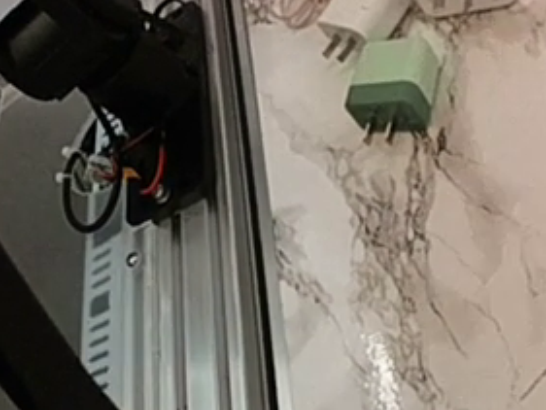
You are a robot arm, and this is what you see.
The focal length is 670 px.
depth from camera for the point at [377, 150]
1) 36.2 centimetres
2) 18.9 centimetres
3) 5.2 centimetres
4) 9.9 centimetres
1

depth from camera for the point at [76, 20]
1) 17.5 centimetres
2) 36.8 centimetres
2

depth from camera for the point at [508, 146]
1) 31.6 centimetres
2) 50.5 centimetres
1

